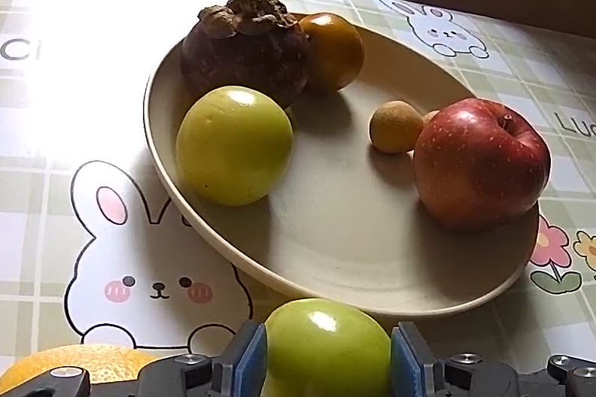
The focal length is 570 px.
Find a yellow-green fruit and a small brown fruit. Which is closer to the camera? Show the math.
Yellow-green fruit: pixel (234, 143), depth ≈ 20.8 cm
Small brown fruit: pixel (396, 125), depth ≈ 28.0 cm
Comparison: 20.8 < 28.0
Answer: yellow-green fruit
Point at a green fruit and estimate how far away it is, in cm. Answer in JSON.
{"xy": [326, 368], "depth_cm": 14.8}
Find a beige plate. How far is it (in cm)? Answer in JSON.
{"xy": [338, 251], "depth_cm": 24.0}
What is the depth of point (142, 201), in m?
0.226
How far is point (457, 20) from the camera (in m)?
0.464
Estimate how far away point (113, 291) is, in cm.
19.5
